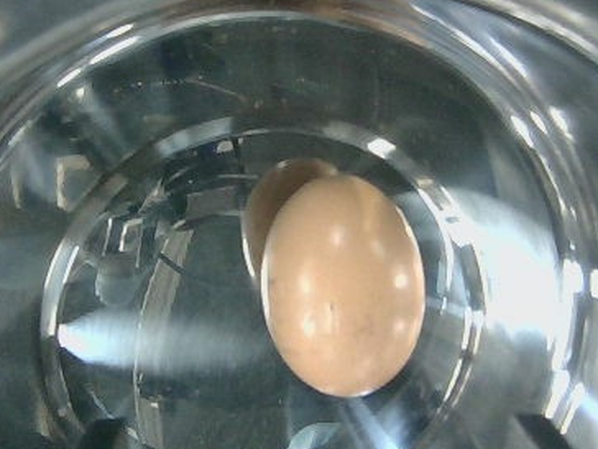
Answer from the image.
the tan egg at pixel (344, 285) width estimate	4.3 centimeters
